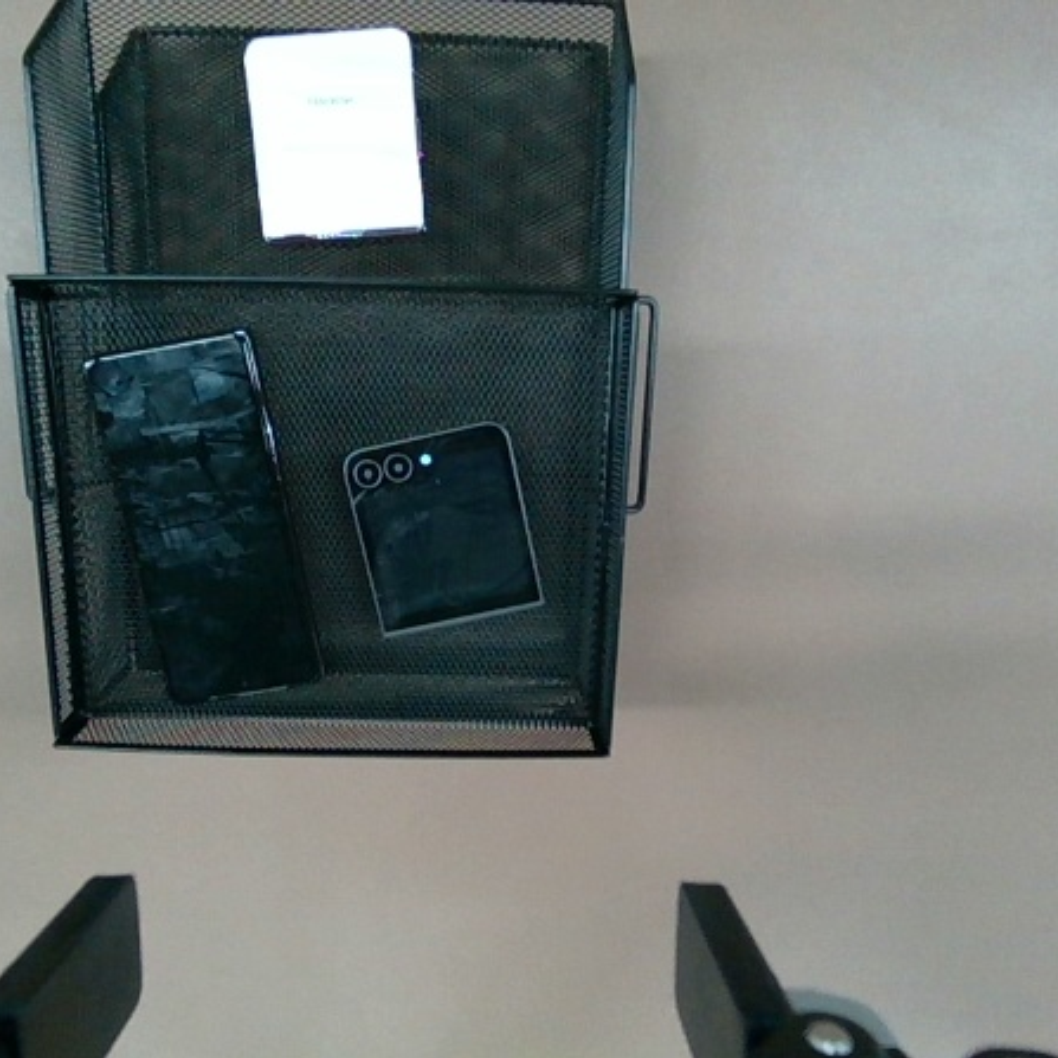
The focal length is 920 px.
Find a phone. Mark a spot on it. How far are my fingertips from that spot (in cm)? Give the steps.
Where the fingertips would meet: at (416, 905), depth ≈ 16.4 cm
Phone: at (190, 439), depth ≈ 38.7 cm
Forward = object depth - fingertip depth = 38.7 - 16.4 = 22.3 cm
Right of the fingertips ≈ -11.0 cm
Down from the fingertips ≈ -11.6 cm
Total distance = √(forward² + right² + down²) = √(22.3² + (-11.0)² + (-11.6)²) = 27.4 cm
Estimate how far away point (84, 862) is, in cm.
58.0
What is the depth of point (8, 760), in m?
0.563
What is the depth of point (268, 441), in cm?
39.0
